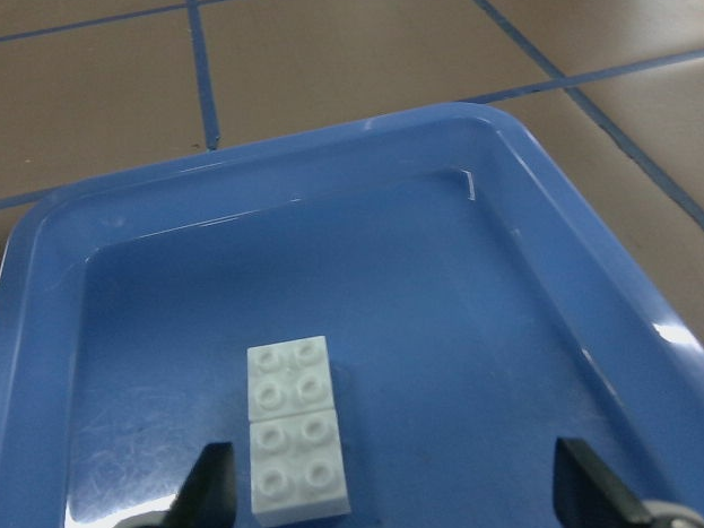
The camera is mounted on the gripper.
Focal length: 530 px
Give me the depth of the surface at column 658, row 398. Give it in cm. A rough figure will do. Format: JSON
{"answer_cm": 19}
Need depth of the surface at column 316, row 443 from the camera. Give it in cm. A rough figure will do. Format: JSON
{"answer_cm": 19}
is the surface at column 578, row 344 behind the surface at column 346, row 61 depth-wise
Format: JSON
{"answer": false}
